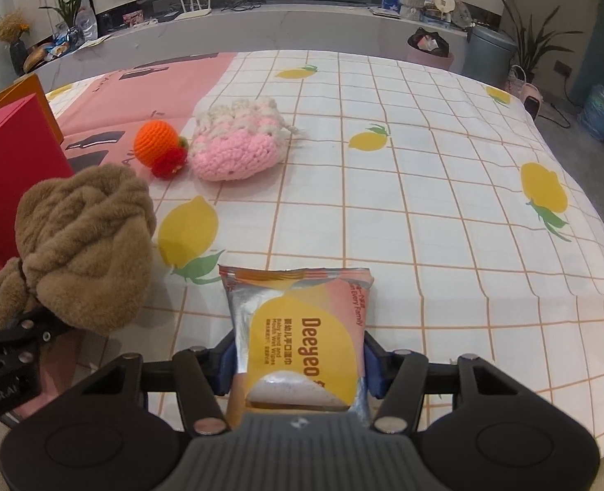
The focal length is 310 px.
Tell me the distance from the viewpoint to the lemon-print cloth near (429, 191). (Unit: cm) Roughly is fine.
24
Distance from camera: which is greater, the surface at (212, 201) or the surface at (205, 302)?
surface at (212, 201)
How much more remote from the camera is the surface at (253, 159) than the surface at (102, 189), in cm? Roughly is fine.
7
Find the depth of the orange ball near (157, 142). (Unit: cm) Roughly is fine.
22
Estimate, in the real 3D scene, the distance from the orange ball near (157, 142) to the lemon-print cloth near (429, 191). (Unit: cm) Roughly is fine.
23
